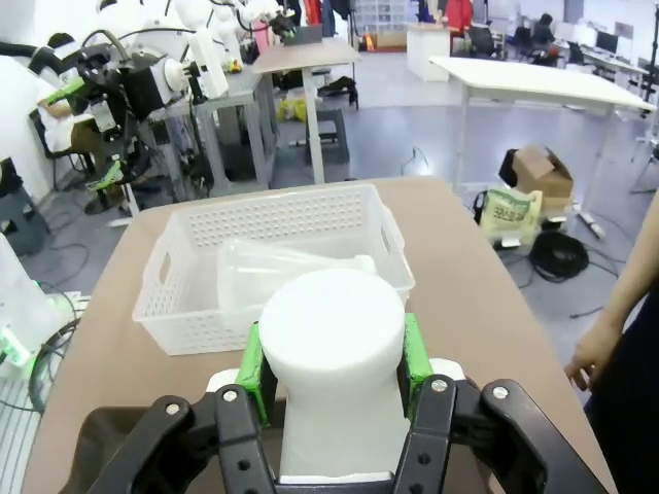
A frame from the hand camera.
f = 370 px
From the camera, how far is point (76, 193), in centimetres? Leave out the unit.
277.6
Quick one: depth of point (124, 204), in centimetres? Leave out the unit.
240.5
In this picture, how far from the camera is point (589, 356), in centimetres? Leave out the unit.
43.7
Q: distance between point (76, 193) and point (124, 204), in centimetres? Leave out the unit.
87.9
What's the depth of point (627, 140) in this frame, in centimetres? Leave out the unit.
296.6
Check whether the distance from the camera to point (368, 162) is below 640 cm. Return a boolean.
True
